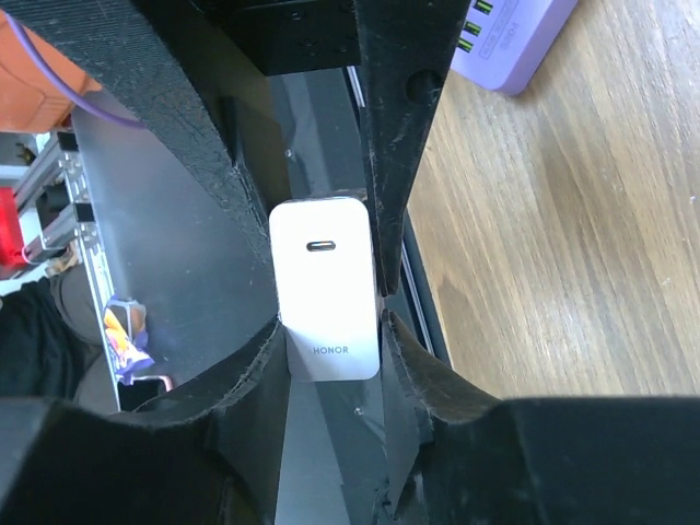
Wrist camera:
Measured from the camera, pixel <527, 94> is 269 millimetres away.
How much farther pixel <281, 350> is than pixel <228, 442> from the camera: 51 millimetres.
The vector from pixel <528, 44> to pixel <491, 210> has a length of 102 millimetres.
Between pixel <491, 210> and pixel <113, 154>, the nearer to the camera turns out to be pixel <491, 210>.
